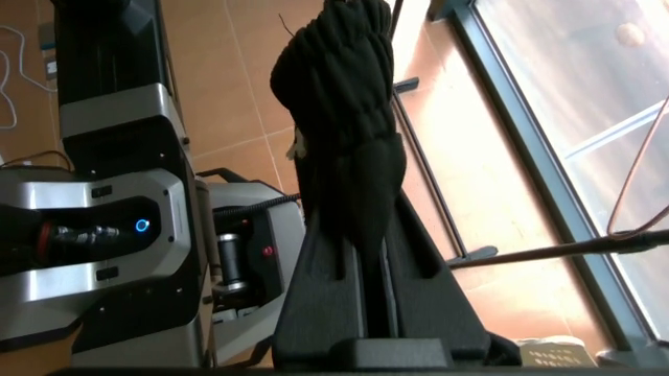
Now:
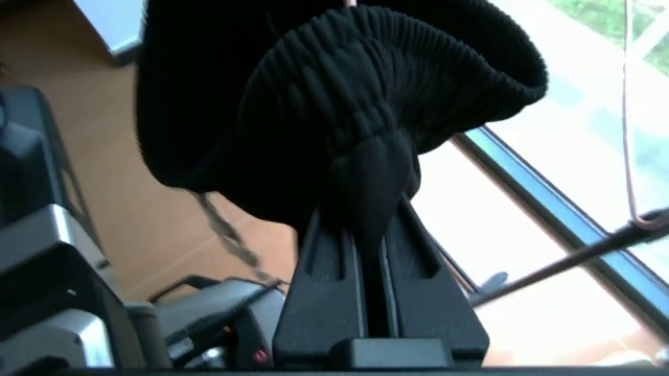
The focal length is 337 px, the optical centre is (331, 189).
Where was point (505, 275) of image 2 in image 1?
[495, 250]
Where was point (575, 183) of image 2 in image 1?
[591, 187]
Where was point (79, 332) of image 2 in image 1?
[168, 187]
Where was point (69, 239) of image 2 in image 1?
[167, 114]
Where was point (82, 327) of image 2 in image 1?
[169, 184]
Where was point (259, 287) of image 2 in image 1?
[280, 196]
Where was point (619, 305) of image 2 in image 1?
[582, 301]
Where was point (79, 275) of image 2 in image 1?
[170, 145]
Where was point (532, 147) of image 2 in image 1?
[565, 142]
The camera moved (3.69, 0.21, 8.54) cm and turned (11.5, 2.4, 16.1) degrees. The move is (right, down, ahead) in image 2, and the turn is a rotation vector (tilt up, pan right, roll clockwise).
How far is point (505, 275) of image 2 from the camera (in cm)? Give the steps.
In image 1: (495, 250)
Lens distortion: small
Without the rotation = (495, 250) rotated by (-11.5, -2.4, -16.1) degrees = (505, 272)
Shift in y = 272 − 275 = -3 px, too small to triangulate
Estimated depth ≈ 109.9 cm
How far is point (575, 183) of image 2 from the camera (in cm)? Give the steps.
In image 1: (591, 187)
Lens distortion: small
Without the rotation = (591, 187) rotated by (-11.5, -2.4, -16.1) degrees = (568, 185)
Shift in x = 568 − 575 = -7 px, too small to triangulate
Estimated depth ≈ 118.3 cm
